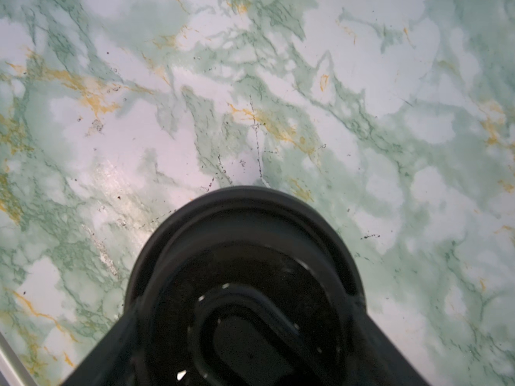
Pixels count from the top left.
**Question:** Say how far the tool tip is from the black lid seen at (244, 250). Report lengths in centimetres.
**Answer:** About 3.0 centimetres straight-line.

